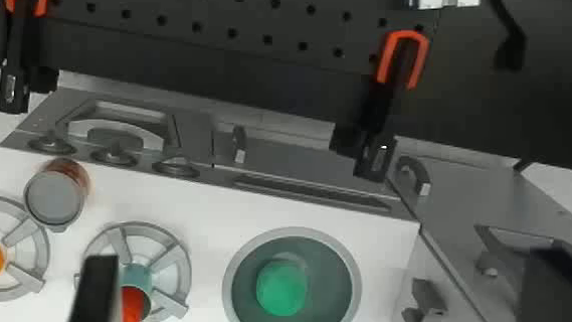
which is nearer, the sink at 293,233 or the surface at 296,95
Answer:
Looks like the surface at 296,95.
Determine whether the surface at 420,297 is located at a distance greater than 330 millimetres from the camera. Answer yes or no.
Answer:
Yes.
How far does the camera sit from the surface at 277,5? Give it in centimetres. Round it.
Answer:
About 54 centimetres from the camera.
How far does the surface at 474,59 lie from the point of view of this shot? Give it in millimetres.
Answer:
Approximately 559 millimetres.
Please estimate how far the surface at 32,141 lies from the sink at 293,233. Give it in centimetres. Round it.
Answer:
Somewhere around 34 centimetres.
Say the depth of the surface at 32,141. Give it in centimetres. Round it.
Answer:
That's 88 centimetres.
